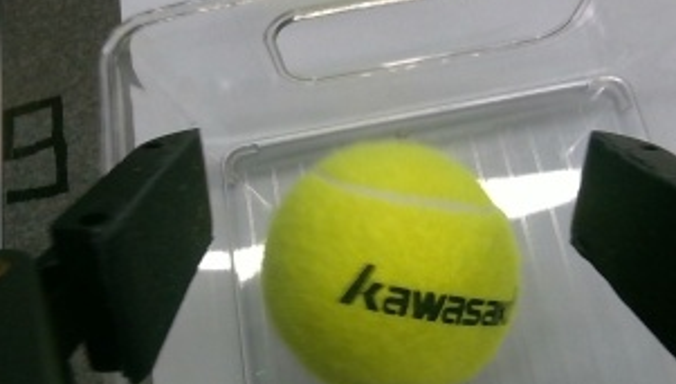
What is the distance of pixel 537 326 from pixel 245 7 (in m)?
0.12

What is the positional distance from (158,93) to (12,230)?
956 millimetres

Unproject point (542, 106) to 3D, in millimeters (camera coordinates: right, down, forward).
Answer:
(72, -30, 168)

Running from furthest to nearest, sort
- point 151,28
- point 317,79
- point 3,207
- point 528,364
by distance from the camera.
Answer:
point 3,207
point 317,79
point 528,364
point 151,28

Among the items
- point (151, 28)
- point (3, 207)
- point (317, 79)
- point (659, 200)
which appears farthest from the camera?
point (3, 207)

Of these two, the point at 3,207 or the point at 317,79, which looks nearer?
the point at 317,79

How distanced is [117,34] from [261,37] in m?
0.03

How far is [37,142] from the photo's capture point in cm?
97.1

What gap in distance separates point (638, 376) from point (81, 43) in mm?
1132

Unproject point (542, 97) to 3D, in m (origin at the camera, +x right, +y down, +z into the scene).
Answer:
(0.072, -0.033, 0.169)

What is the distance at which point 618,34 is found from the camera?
0.17 metres

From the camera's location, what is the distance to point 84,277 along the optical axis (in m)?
0.07

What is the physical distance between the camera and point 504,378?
5.72 inches

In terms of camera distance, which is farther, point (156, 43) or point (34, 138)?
point (34, 138)

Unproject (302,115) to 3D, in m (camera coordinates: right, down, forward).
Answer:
(-0.012, -0.027, 0.175)

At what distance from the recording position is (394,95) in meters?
0.17

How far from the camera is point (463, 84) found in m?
0.17

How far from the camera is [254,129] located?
0.18 meters

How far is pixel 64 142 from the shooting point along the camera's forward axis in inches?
37.96

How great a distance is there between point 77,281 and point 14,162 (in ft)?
3.51

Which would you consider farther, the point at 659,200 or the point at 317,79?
the point at 317,79

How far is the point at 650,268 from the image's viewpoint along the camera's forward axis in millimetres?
82

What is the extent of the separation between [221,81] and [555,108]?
4.45 inches
